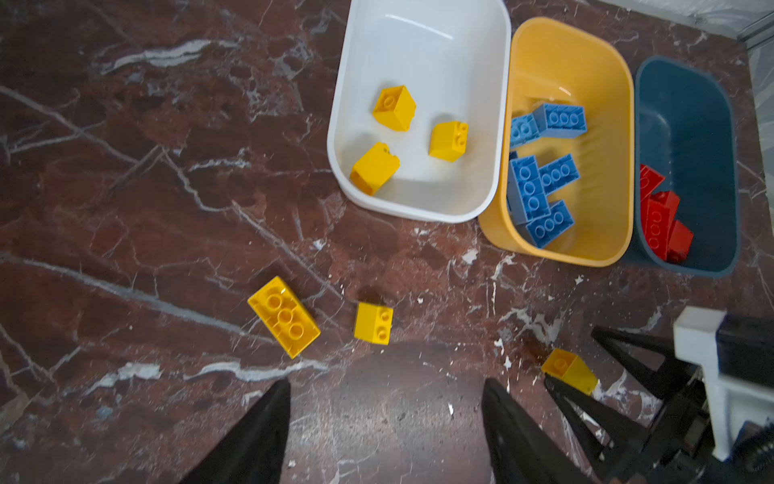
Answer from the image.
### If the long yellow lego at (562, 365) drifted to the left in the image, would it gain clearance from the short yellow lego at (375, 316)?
no

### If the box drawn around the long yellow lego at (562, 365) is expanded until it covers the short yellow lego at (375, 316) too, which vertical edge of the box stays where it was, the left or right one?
right

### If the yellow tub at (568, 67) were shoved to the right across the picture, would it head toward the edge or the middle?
the edge

